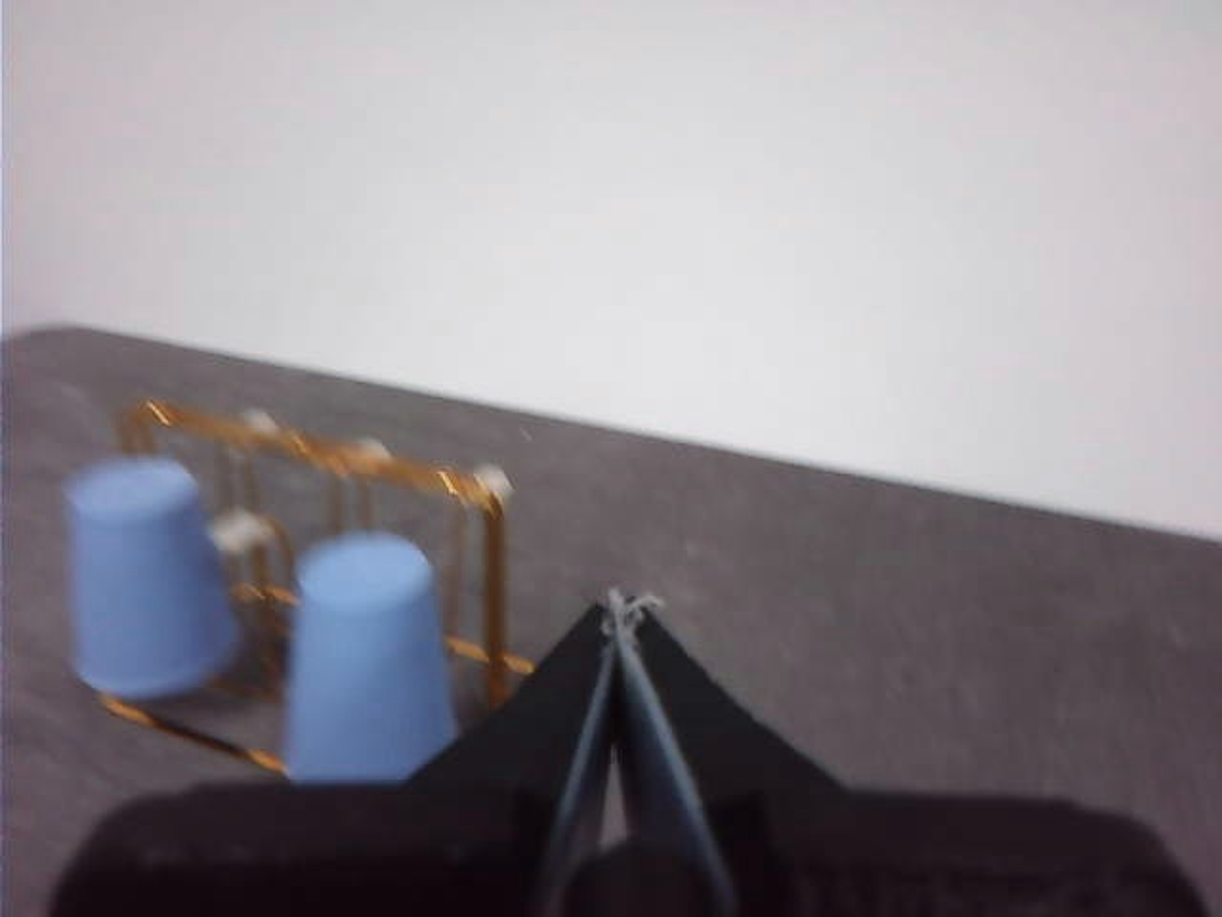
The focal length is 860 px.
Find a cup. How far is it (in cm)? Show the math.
Pixel: (371, 707)
Edges: (291, 657), (443, 657)
Size in the image = 443 - 291 = 152 px
Physical size: about 6.8 cm
Distance = focal length * physical size / size in the image = 860 * 6.8 / 152 = 38.5 cm
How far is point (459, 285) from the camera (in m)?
0.861
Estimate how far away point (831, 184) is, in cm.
72.2
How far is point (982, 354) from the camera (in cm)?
74.8
